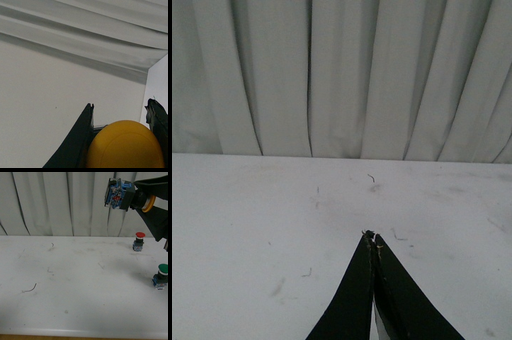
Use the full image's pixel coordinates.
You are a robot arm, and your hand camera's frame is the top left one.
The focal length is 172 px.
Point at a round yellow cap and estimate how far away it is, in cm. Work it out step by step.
Location: (125, 147)
Edge pixels: (90, 144), (159, 144)
Size in pixels = 159 - 90 = 69 px
Physical size ≈ 3.2 cm
Depth = focal length * physical size / size in pixels = 172 * 3.2 / 69 = 8.0 cm
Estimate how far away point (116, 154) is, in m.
0.072
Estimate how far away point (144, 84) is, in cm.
94.0
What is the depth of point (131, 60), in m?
0.875
